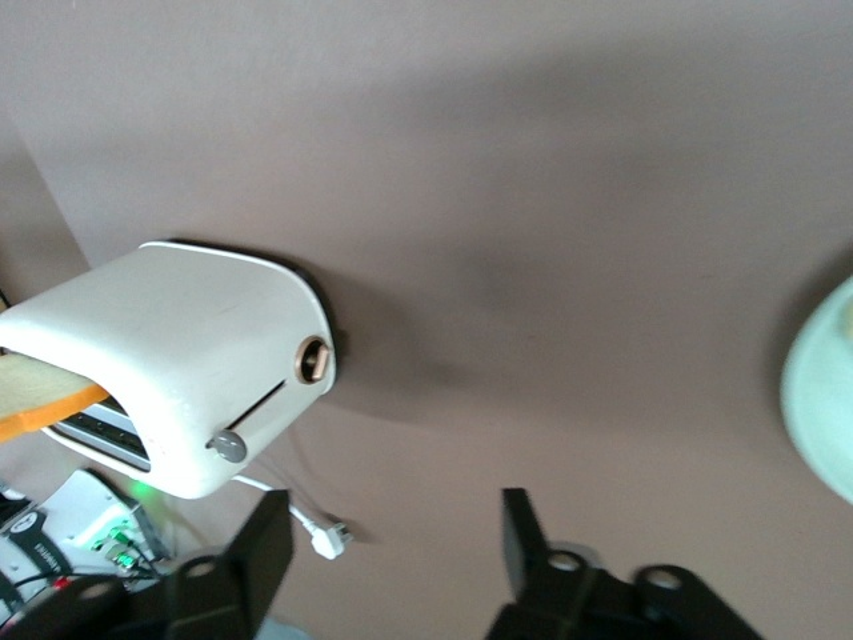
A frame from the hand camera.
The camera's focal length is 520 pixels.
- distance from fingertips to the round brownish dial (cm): 26.8
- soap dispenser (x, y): Not in view
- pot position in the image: Not visible
